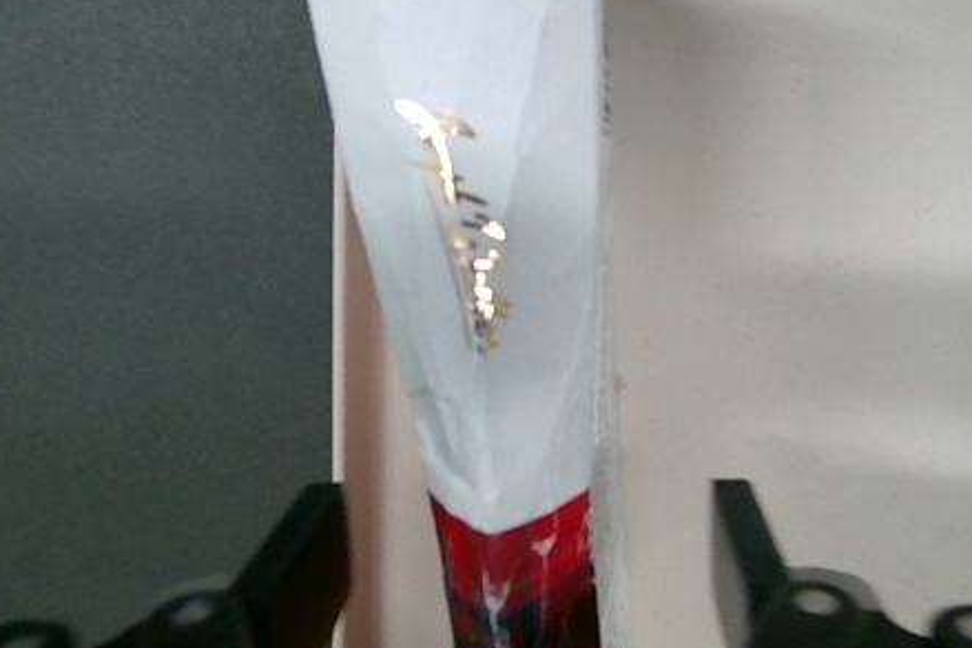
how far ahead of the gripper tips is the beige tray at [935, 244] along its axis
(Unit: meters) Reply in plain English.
Projected onto the approach axis, the distance from the fingertips to the beige tray at [935, 244] comes to 0.053 meters.

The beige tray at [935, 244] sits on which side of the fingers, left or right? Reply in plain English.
The beige tray at [935, 244] is positioned to the gripper's right.

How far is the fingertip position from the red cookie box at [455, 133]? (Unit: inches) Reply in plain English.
Straight-line range from the fingertips to the red cookie box at [455, 133]: 3.5 inches.

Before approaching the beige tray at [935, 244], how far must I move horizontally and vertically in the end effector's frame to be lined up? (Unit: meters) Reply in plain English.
To center the beige tray at [935, 244] on the tool axis, the gripper moves 0.098 meters to the right and 0.041 meters up.

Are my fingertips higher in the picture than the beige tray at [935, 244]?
No.

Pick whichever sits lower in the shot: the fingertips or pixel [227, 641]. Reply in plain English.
In the shot, pixel [227, 641] appears lower than the fingertips.

